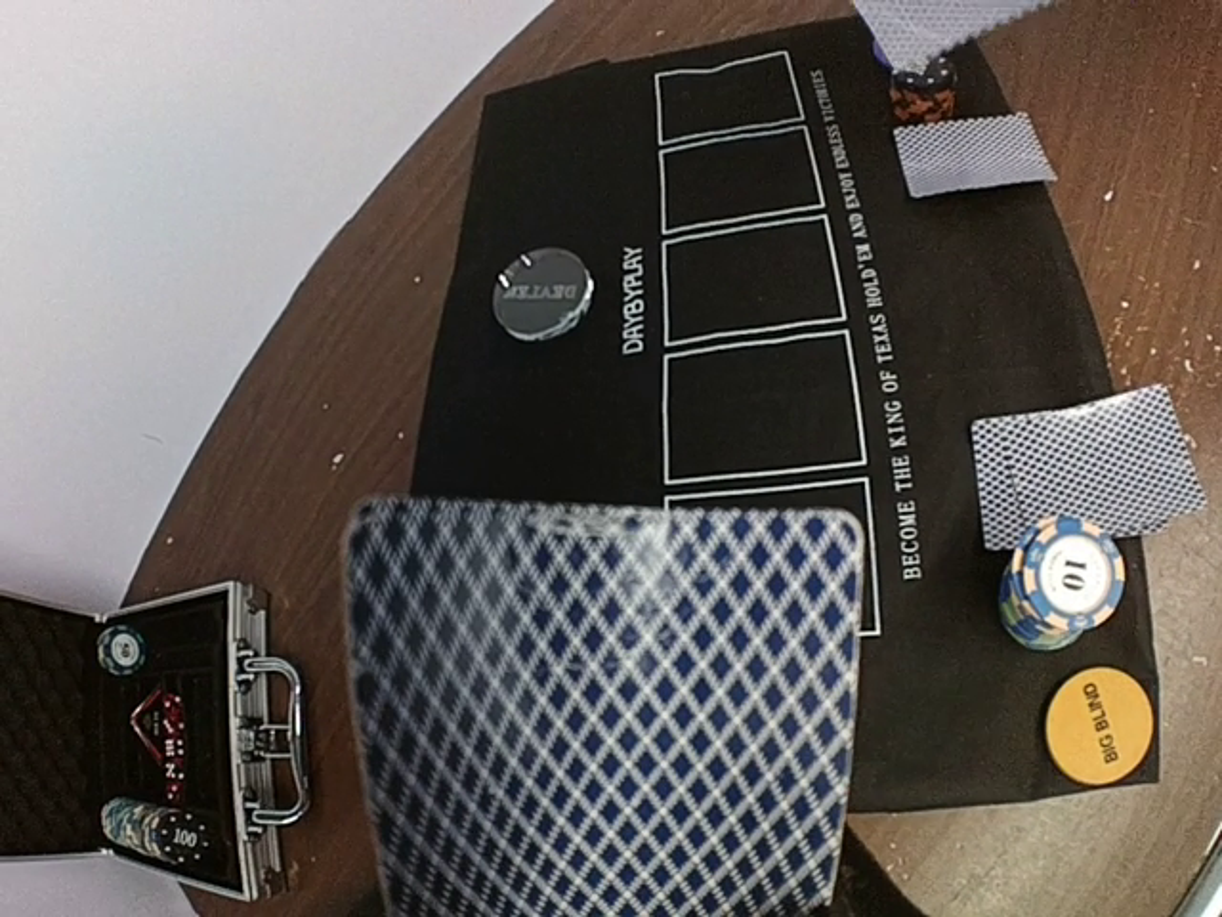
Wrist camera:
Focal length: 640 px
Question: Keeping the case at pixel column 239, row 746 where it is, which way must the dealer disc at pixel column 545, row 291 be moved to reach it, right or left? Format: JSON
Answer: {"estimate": "left"}

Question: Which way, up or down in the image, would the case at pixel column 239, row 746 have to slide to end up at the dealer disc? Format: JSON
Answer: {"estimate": "up"}

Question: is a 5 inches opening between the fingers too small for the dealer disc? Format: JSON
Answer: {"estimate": false}

